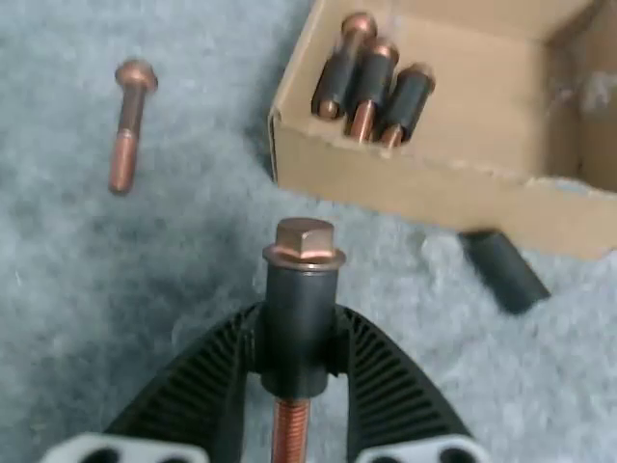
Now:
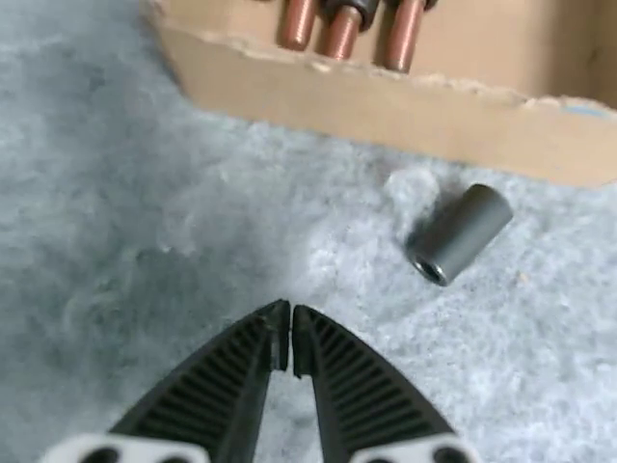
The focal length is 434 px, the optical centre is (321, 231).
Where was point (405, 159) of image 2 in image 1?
[436, 232]
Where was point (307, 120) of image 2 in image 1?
[363, 198]
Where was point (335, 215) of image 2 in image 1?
[382, 274]
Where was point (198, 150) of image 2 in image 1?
[278, 219]
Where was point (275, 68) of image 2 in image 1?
[349, 156]
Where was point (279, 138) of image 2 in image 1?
[339, 214]
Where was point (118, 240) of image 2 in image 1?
[214, 281]
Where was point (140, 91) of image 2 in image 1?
[238, 176]
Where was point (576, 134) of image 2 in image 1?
[568, 205]
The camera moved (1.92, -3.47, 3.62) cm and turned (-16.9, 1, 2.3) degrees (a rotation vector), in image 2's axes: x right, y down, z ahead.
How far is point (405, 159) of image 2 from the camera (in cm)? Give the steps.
Match in image 1: (436, 232)
Lens distortion: small
With the camera's turn undone = (436, 232) rotated by (16.9, -1, -2.3) degrees = (430, 96)
Parallax in y = 96 - 159 = -63 px
Pixels from centre = 96 - 231 = -135 px
Depth = (focal length * move down - pixels from centre * move ahead) / parallax = (434 * (-3.47) - (-135) * 3.62) / (-63) = (-1505.98 - (-488.7)) / (-63) = -1017.28 / (-63) = 16.1 cm
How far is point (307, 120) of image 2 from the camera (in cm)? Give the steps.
Match in image 1: (363, 198)
Lens distortion: small
With the camera's turn undone = (363, 198) rotated by (16.9, -1, -2.3) degrees = (354, 61)
Parallax in y = 61 - 120 = -59 px
Pixels from centre = 61 - 231 = -170 px
Depth = (focal length * move down - pixels from centre * move ahead) / parallax = (434 * (-3.47) - (-170) * 3.62) / (-59) = (-1505.98 - (-615.4)) / (-59) = -890.58 / (-59) = 15.1 cm
